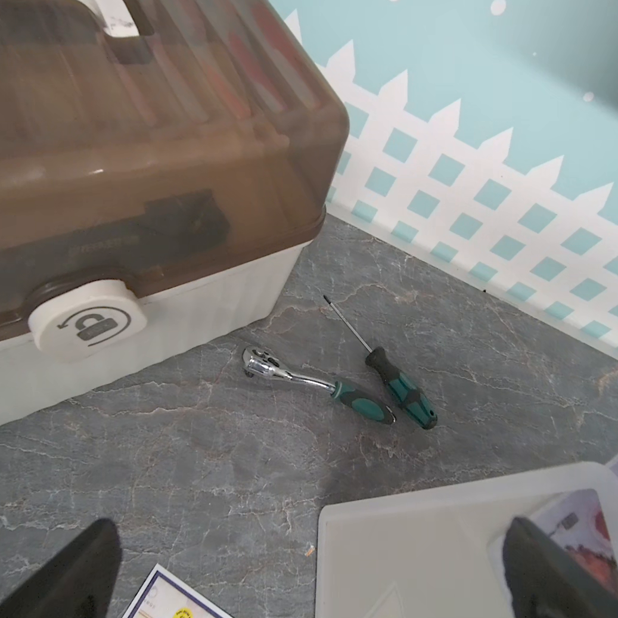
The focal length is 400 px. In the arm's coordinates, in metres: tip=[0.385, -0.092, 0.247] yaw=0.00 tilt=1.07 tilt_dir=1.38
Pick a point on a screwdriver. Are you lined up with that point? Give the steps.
Screwdriver: at (386, 376)
Spot straight below the gripper: (200, 573)
Gap right in the picture: about 0.155 m
Gap up in the picture: about 0.153 m
Picture right, in the arm's axes = (cos(yaw), sin(yaw)) = (cos(0.00), sin(0.00)) = (1.000, 0.000)
Picture up, in the arm's axes = (-sin(yaw), cos(yaw)) = (0.000, 1.000)
Move = gap right * picture right + gap up * picture up = 0.155 * (1.000, 0.000) + 0.153 * (0.000, 1.000) = (0.155, 0.153) m
New position = tip + move = (0.385, -0.092) + (0.155, 0.153) = (0.540, 0.061) m
Distance to move = sqrt(0.155^2 + 0.153^2) = 0.218 m
Lined up (within 0.02 m)? 0.218 >= 0.02, so no
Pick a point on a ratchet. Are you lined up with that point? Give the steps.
Ratchet: at (301, 381)
Spot straight below the gripper: (200, 573)
Gap right in the picture: about 0.070 m
Gap up in the picture: about 0.140 m
Picture right, in the arm's axes = (cos(yaw), sin(yaw)) = (cos(0.00), sin(0.00)) = (1.000, 0.000)
Picture up, in the arm's axes = (-sin(yaw), cos(yaw)) = (0.000, 1.000)
Move = gap right * picture right + gap up * picture up = 0.070 * (1.000, 0.000) + 0.140 * (0.000, 1.000) = (0.070, 0.140) m
New position = tip + move = (0.385, -0.092) + (0.070, 0.140) = (0.455, 0.048) m
Distance to move = sqrt(0.070^2 + 0.140^2) = 0.157 m
Lined up (within 0.02 m)? 0.157 >= 0.02, so no
